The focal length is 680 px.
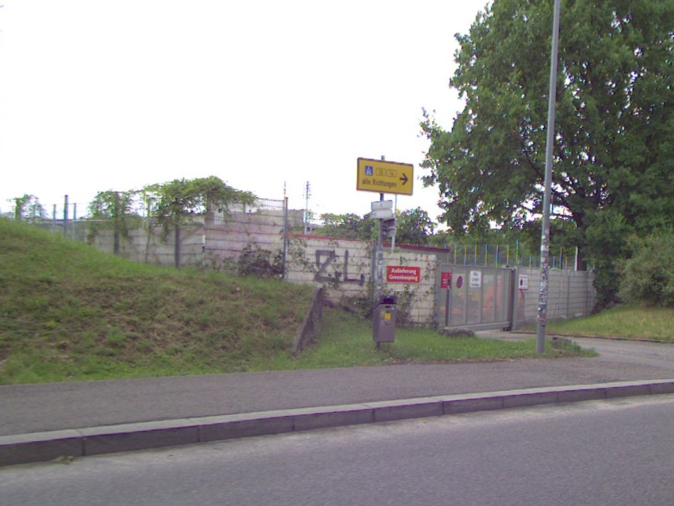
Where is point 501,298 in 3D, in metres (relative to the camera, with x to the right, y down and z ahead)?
(5.43, 1.42, 22.03)

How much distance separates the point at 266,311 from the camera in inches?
507

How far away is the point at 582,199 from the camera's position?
2938 centimetres

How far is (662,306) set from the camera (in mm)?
21227

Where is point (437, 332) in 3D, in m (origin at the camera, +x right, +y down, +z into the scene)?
(2.32, 1.76, 15.44)

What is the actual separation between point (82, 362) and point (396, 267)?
9234 mm

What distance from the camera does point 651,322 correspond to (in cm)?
2014

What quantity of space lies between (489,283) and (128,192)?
11203 mm

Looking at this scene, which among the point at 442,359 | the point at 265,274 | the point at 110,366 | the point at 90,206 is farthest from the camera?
the point at 90,206

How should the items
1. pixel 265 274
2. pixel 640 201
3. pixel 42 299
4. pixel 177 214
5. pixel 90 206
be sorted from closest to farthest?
pixel 42 299, pixel 177 214, pixel 265 274, pixel 90 206, pixel 640 201

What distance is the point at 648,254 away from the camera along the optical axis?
2249cm

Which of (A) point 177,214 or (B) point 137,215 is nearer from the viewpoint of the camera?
(A) point 177,214

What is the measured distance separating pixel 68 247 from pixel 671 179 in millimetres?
23449

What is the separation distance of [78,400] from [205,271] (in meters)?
6.34

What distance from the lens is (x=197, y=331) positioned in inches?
466

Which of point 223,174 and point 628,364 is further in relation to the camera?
point 223,174

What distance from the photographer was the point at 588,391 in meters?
9.63

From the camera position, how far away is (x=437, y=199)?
114ft

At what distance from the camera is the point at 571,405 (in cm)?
869

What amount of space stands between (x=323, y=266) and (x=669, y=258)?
1240 centimetres

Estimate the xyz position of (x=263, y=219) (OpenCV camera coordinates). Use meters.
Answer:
(-1.66, -0.72, 15.50)

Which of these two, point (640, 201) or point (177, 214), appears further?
point (640, 201)

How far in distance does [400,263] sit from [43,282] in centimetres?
887
